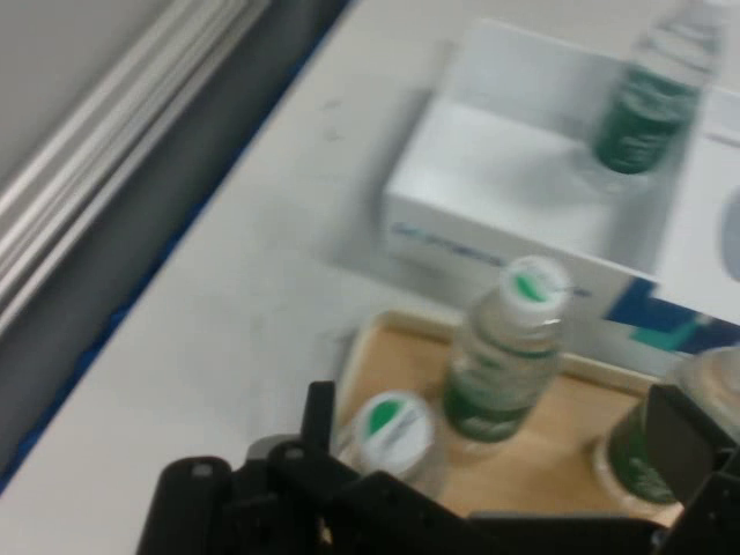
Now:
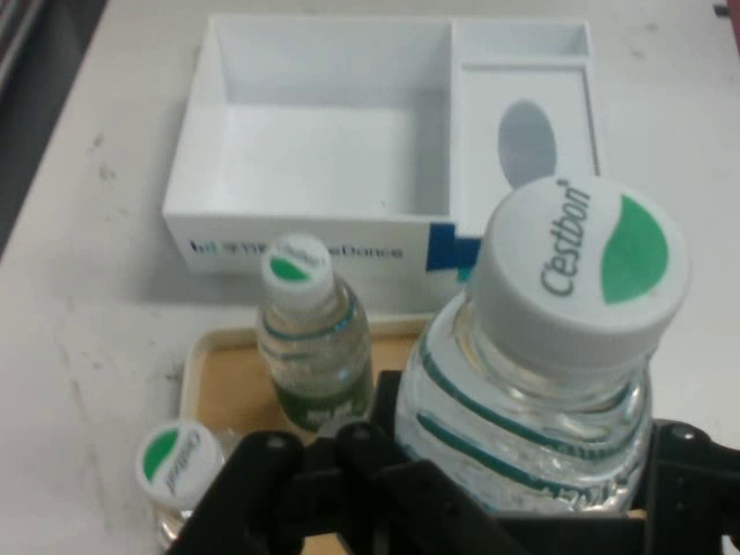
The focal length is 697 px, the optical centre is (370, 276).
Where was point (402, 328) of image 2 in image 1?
[570, 367]
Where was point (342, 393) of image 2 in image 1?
[510, 412]
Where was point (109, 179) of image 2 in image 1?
[331, 143]
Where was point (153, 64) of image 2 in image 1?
[396, 47]
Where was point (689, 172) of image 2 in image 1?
out of view
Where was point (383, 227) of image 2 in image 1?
[585, 267]
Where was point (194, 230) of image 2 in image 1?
[409, 215]
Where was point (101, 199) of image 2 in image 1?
[319, 159]
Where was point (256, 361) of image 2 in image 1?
[418, 351]
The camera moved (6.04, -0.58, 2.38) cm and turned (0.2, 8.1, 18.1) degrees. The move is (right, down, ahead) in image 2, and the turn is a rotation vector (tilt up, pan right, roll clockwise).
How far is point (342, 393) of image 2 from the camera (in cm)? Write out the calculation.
Match in image 1: (510, 412)
Lens distortion: small
With the camera's turn undone = (510, 412) rotated by (-0.2, -8.1, -18.1) degrees = (446, 378)
Disparity in x = 446 - 342 = 104 px
Pixels from centre = 446 - 370 = 76 px
Depth = (focal length * move right - pixels from centre * move ahead) / disparity = (697 * 6.04 - 76 * 2.38) / 104 = (4209.88 - 180.88) / 104 = 4029 / 104 = 38.7 cm
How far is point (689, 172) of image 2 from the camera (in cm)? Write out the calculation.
Match in image 1: out of view, so can't triangulate
Depth by eye ~ 57.4 cm
